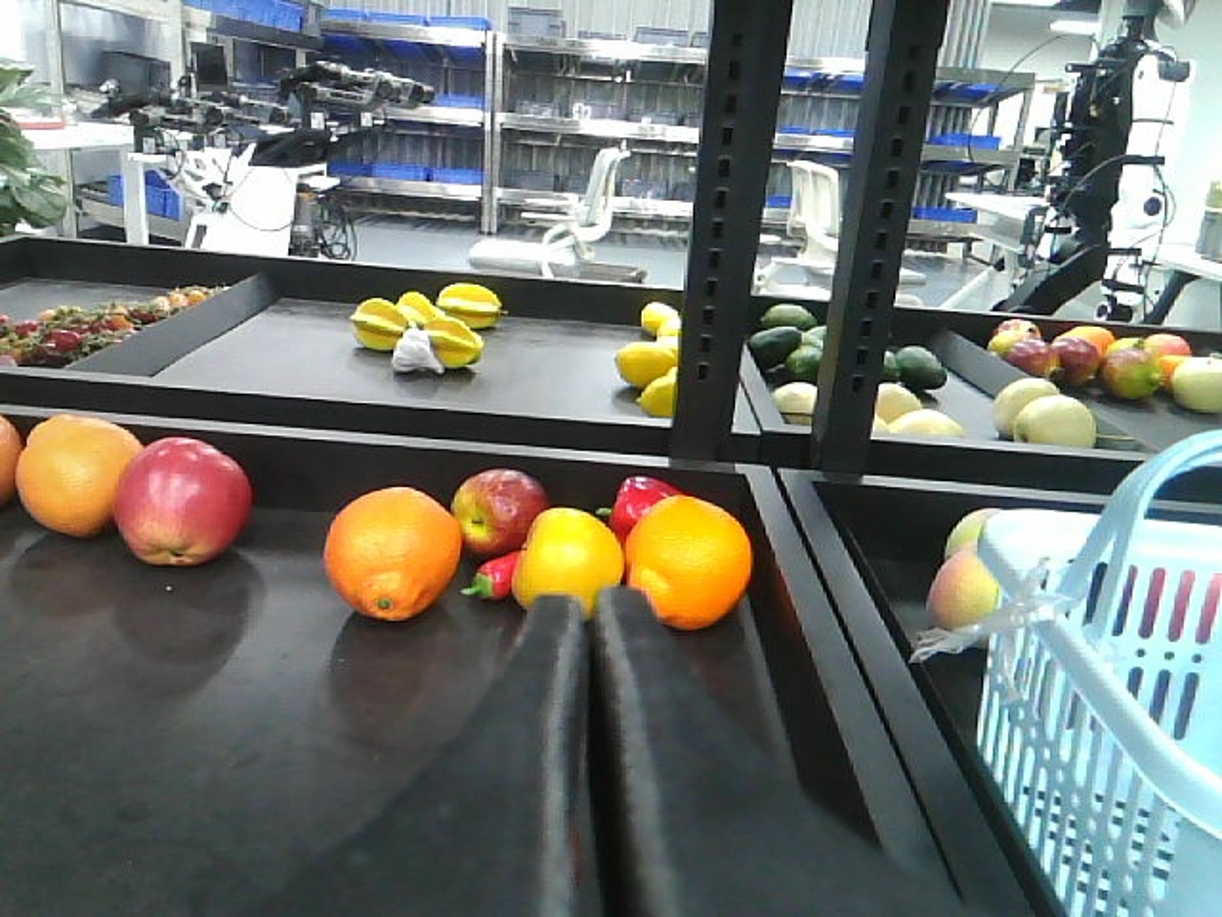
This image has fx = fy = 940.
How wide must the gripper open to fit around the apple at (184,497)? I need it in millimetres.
roughly 92 millimetres
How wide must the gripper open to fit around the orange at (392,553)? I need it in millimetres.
roughly 91 millimetres
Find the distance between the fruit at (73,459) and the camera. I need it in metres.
Depth: 0.732 metres.
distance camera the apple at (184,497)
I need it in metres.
Estimated at 0.696 metres.
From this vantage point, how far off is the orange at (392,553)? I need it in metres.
Approximately 0.645 metres.
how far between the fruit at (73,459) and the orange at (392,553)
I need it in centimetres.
Straight line: 28.3 centimetres.
